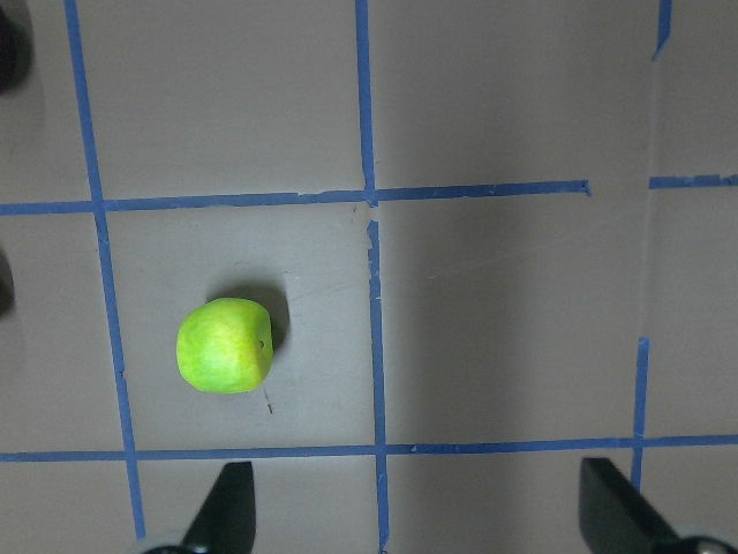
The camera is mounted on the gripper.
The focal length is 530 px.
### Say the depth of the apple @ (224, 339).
approximately 41.2 cm

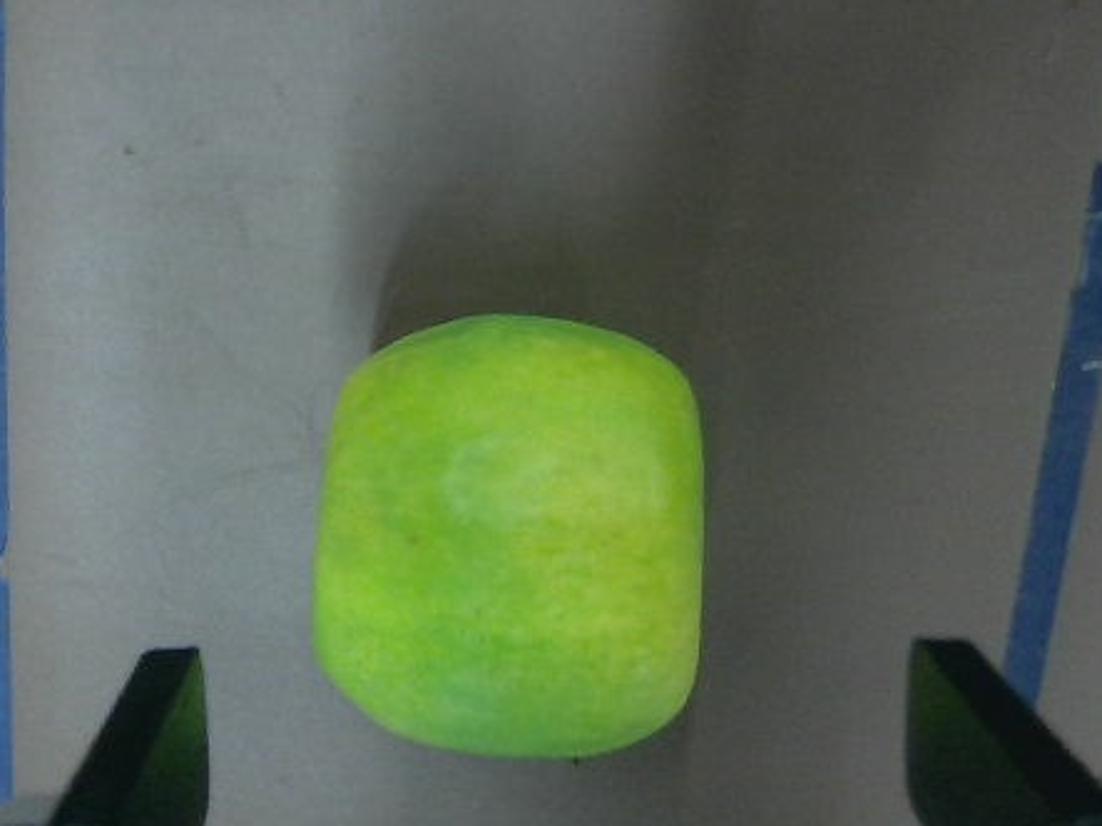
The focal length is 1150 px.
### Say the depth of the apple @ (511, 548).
approximately 18.4 cm

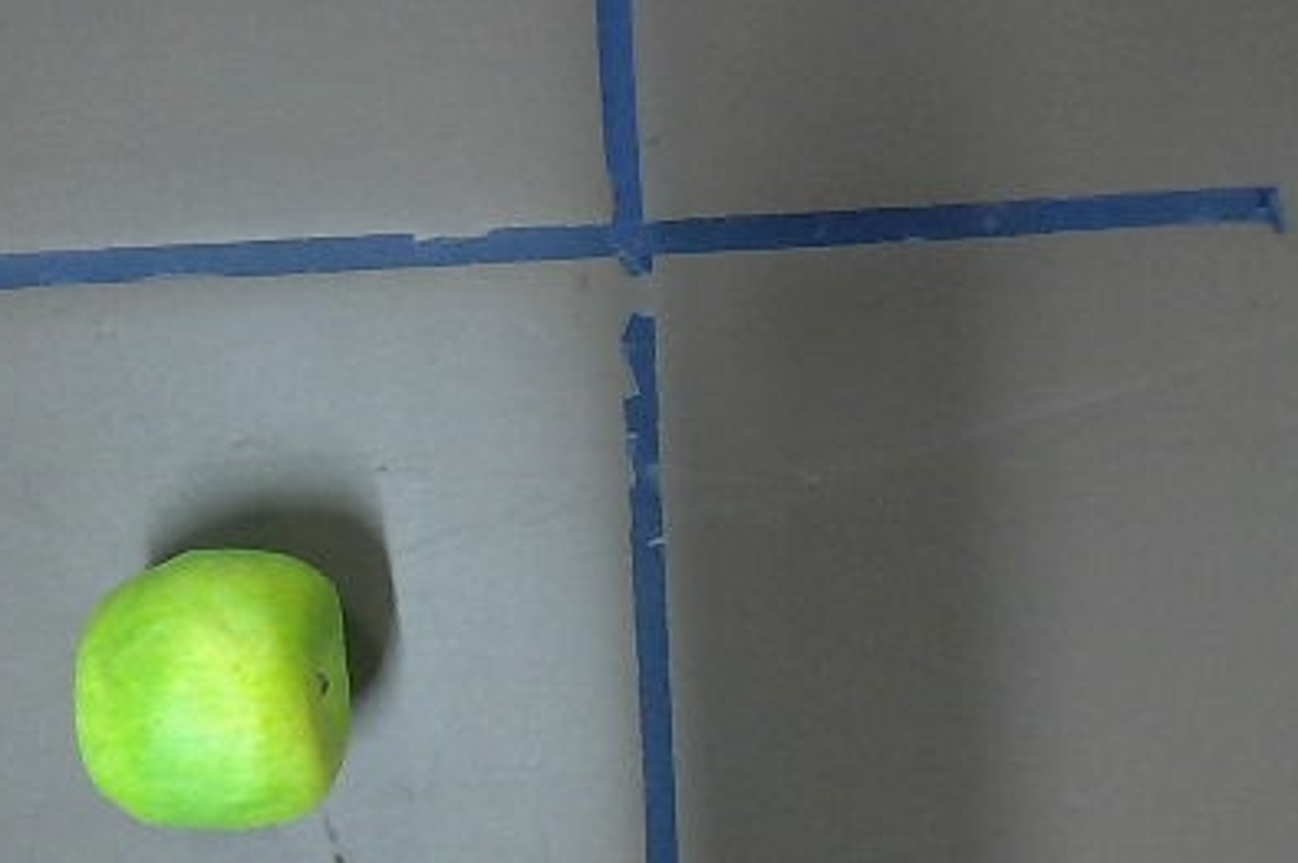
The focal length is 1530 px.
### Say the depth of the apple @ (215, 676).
approximately 39.7 cm

